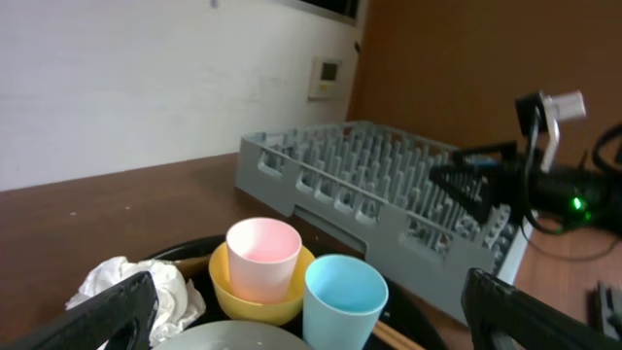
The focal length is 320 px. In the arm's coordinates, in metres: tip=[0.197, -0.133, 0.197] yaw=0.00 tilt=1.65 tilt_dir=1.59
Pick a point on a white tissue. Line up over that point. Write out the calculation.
White tissue: at (182, 304)
Going straight down, the gripper lands: below the picture
Error right in the picture ~ -0.099 m
Error up in the picture ~ 0.161 m
Picture right, in the arm's axes = (cos(yaw), sin(yaw)) = (cos(0.00), sin(0.00)) = (1.000, 0.000)
Picture up, in the arm's axes = (-sin(yaw), cos(yaw)) = (0.000, 1.000)
Move = error right * picture right + error up * picture up = -0.099 * (1.000, 0.000) + 0.161 * (0.000, 1.000) = (-0.099, 0.161) m
Target = tip + move = (0.197, -0.133) + (-0.099, 0.161) = (0.098, 0.028) m
Length of the move = sqrt((-0.099)**2 + 0.161**2) = 0.189 m
Lined up already (within 0.02 m)? 0.189 >= 0.02, so no
